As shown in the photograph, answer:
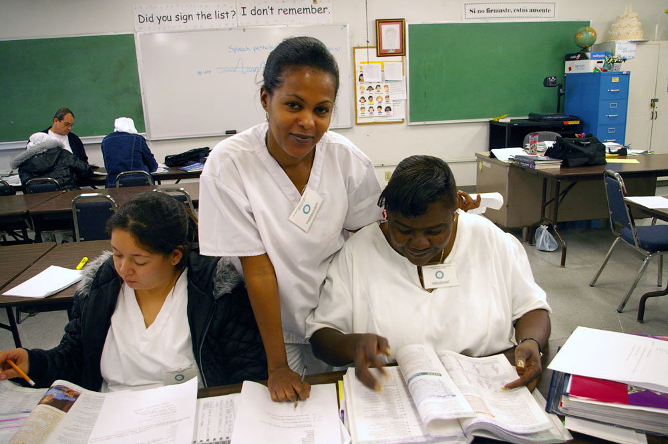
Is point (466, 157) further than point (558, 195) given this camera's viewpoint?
Yes

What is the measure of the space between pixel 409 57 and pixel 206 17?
2.43m

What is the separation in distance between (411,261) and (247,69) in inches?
183

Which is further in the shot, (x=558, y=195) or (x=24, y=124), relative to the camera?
(x=24, y=124)

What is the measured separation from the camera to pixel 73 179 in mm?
4242

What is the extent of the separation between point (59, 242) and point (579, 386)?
541 centimetres

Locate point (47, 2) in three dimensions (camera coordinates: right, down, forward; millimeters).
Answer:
(-3185, -2445, 4895)

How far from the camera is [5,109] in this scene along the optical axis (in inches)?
198

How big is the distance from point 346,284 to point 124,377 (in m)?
0.63

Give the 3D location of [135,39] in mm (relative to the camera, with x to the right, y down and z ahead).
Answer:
(-2271, -2092, 5027)

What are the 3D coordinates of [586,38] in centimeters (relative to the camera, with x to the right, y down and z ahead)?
(308, -224, 536)

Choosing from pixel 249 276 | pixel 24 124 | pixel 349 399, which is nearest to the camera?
pixel 349 399

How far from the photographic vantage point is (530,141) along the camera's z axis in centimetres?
416

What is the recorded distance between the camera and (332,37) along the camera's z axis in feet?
17.3

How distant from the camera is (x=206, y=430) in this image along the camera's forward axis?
2.90ft

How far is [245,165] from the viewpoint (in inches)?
46.0

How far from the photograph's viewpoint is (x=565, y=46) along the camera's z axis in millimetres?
5543

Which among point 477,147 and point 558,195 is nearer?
point 558,195

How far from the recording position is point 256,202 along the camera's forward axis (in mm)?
1164

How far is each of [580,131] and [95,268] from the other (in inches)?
224

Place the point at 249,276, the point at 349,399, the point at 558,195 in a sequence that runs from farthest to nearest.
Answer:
the point at 558,195
the point at 249,276
the point at 349,399

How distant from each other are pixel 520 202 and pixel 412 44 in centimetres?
244

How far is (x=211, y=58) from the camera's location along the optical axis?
16.9ft
